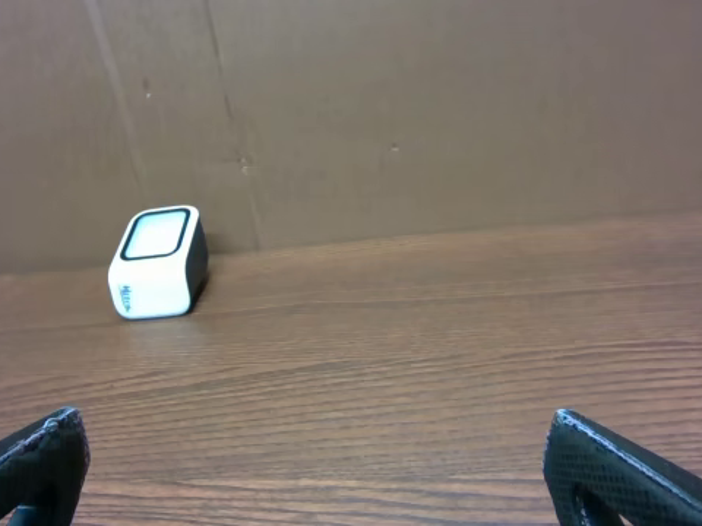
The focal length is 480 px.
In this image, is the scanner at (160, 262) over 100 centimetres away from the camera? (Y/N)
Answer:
N
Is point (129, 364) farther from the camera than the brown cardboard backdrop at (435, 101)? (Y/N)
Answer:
N
